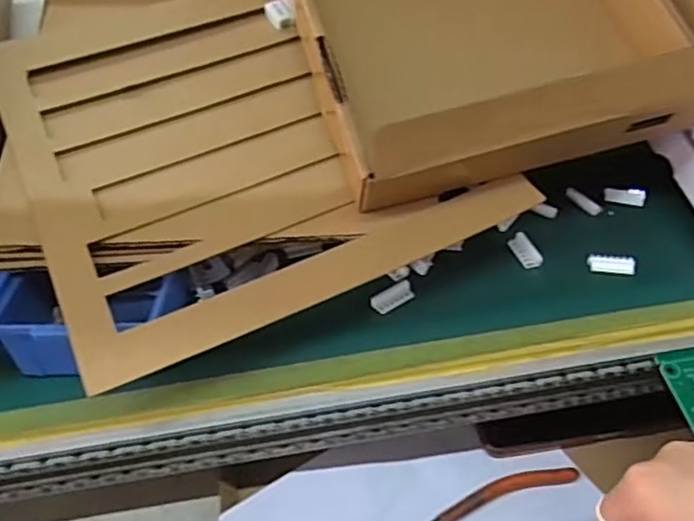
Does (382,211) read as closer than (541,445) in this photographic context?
Yes

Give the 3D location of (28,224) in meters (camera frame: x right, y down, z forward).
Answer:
(-0.186, -0.021, 0.358)

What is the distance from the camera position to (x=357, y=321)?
15.34 inches

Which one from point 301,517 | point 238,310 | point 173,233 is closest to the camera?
point 238,310

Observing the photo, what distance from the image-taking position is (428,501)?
0.41 metres

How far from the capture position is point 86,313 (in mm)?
323

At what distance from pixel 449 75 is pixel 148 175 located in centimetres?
21.9

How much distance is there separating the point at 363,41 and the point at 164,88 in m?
0.14

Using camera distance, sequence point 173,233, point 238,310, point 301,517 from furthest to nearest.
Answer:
point 301,517 > point 173,233 > point 238,310

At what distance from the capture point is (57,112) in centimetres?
40.5

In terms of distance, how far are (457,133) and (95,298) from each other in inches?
8.50

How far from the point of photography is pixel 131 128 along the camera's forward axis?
40.6cm

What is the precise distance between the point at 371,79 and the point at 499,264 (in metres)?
0.16

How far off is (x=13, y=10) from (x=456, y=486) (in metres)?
0.52

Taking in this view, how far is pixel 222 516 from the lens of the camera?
15.30 inches

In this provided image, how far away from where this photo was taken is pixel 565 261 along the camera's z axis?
0.41 m

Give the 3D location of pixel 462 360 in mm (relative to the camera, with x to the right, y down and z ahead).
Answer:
(68, 59, 363)

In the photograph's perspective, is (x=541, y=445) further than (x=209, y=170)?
Yes

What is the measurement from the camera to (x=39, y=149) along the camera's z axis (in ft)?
1.26

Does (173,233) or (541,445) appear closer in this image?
(173,233)

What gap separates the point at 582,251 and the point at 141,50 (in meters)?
0.35

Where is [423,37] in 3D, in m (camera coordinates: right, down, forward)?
(0.055, -0.162, 0.446)

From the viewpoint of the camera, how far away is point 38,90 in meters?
0.41
